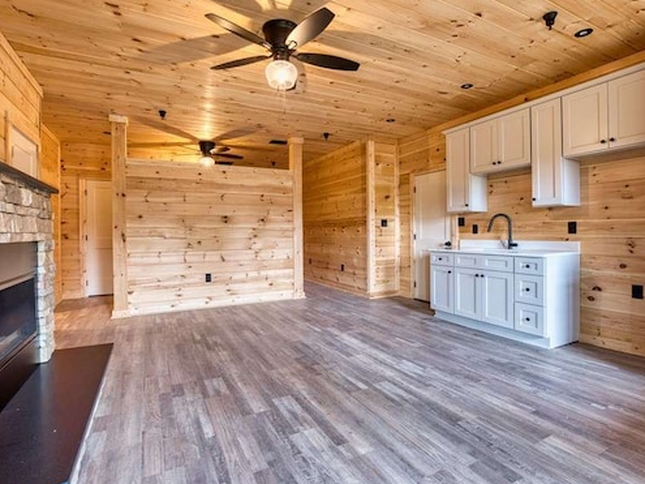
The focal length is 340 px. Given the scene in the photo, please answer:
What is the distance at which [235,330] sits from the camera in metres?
3.96

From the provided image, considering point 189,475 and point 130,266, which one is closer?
point 189,475

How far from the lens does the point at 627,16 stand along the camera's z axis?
2.46m

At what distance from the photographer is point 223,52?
9.52ft

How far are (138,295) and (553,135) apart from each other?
5311 millimetres

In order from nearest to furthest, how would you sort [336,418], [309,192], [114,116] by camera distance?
[336,418], [114,116], [309,192]

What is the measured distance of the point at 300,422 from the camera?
208 cm

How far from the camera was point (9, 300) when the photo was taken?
2152 millimetres

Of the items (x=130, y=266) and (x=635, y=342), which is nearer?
(x=635, y=342)

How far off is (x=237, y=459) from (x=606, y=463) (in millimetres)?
1799

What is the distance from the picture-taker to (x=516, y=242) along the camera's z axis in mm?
4004

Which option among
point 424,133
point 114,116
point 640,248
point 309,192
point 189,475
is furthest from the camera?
point 309,192

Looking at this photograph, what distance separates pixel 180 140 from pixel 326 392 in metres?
5.07

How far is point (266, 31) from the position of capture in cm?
241

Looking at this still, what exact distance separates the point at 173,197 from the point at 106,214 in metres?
2.24

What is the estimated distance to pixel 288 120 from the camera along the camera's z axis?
4.82 metres

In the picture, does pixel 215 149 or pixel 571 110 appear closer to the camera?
pixel 571 110

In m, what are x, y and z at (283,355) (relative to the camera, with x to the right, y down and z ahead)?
(-0.36, 1.03, 3.16)

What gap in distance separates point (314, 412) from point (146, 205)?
12.6 ft

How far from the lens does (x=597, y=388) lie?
2.48 meters

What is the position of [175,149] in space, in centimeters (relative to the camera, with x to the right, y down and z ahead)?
(-283, -178, 645)

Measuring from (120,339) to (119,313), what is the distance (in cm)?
110

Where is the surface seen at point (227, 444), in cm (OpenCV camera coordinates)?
(-52, 109, 188)
